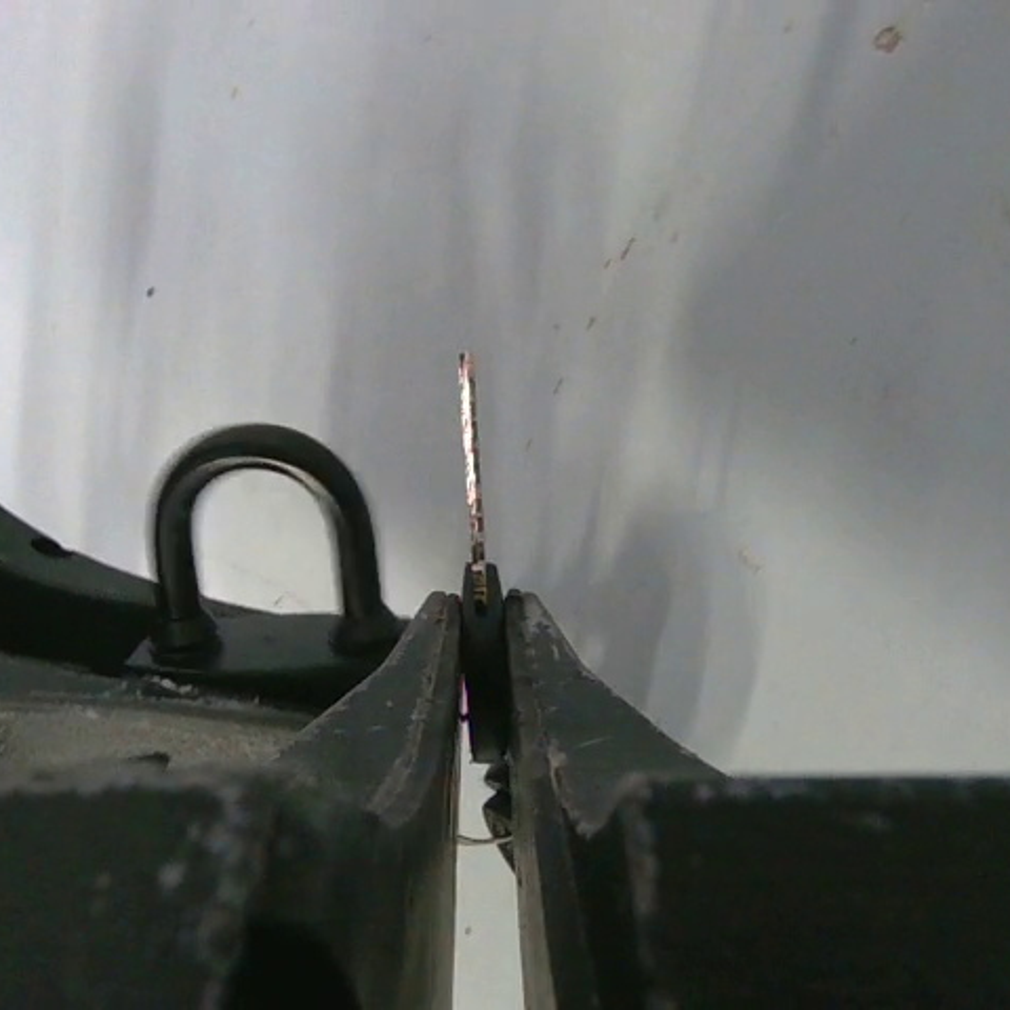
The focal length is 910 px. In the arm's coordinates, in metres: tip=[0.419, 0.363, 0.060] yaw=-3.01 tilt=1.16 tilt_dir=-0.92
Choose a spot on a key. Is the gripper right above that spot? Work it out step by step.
Key: at (482, 632)
Spot straight below the gripper: (644, 602)
Offset right in the image ≈ 0.013 m (as if seen from straight overhead; perspective puts the point's pixel left of the landing spot)
Offset up in the image ≈ -0.001 m
Image right, in the arm's axes = (cos(yaw), sin(yaw)) = (cos(-3.01), sin(-3.01)) = (-0.991, -0.131)
Image up, in the arm's axes = (-sin(yaw), cos(yaw)) = (0.131, -0.991)
Move = offset right × image right + offset up × image up = 0.013 × (-0.991, -0.131) + (-0.001) × (0.131, -0.991) = (-0.013, -0.001) m
New position = tip + move = (0.419, 0.363) + (-0.013, -0.001) = (0.406, 0.362) m
Distance to move = √((-0.013)² + (-0.001)²) = 0.013 m
Lined up (within 0.02 m)? 0.013 < 0.02, so yes
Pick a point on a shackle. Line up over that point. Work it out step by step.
Shackle: at (264, 527)
Spot straight below the gripper: (644, 602)
Offset right in the image ≈ -0.146 m
Offset up in the image ≈ 0.017 m
Image right, in the arm's axes = (cos(yaw), sin(yaw)) = (cos(-3.01), sin(-3.01)) = (-0.991, -0.131)
Image up, in the arm's axes = (-sin(yaw), cos(yaw)) = (0.131, -0.991)
Move = offset right × image right + offset up × image up = -0.146 × (-0.991, -0.131) + 0.017 × (0.131, -0.991) = (0.147, 0.002) m
New position = tip + move = (0.419, 0.363) + (0.147, 0.002) = (0.566, 0.365) m
Distance to move = √(0.147² + 0.002²) = 0.147 m
Lined up before the move (within 0.02 m)? 0.147 ≥ 0.02, so no
